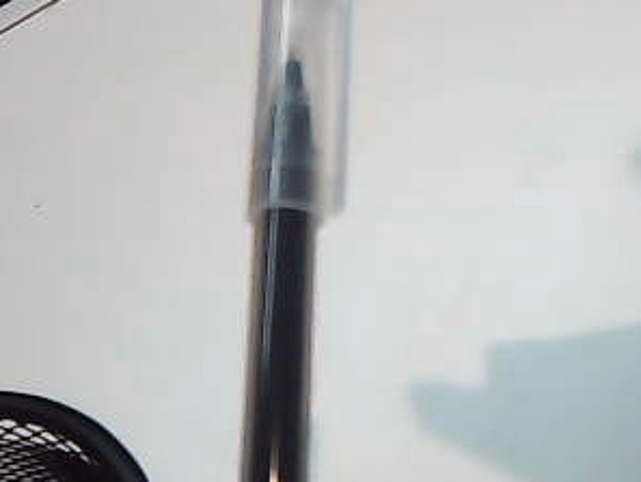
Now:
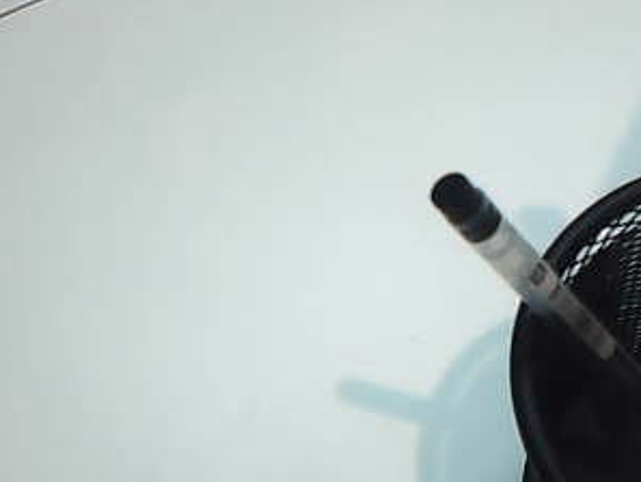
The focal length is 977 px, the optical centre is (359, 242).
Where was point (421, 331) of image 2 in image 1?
out of view
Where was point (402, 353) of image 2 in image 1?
out of view
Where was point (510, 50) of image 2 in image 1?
out of view
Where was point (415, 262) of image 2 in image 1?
out of view
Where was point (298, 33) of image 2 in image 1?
out of view
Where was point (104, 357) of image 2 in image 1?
out of view
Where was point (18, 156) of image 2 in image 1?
out of view
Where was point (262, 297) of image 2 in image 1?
out of view
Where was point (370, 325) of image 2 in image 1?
out of view
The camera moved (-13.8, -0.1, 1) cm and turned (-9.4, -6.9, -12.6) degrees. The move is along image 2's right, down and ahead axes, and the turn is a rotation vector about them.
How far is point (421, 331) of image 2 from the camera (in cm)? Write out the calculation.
Match in image 1: out of view, so can't triangulate
Estimated depth ~ 29.1 cm
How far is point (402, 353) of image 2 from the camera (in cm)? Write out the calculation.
Match in image 1: out of view, so can't triangulate
Estimated depth ~ 28.8 cm
